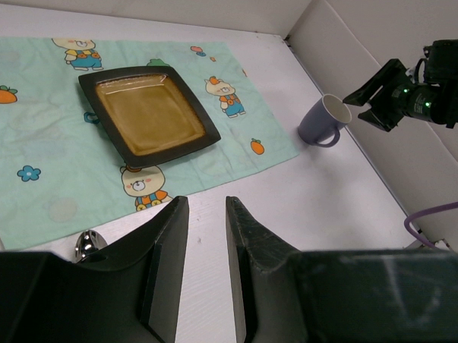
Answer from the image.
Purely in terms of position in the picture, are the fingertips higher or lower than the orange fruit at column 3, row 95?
lower
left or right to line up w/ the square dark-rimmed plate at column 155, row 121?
left
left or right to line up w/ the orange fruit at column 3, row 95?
left
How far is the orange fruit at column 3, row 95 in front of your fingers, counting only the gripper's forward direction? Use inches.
10.9
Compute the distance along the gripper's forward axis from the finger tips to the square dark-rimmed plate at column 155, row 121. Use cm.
31.9
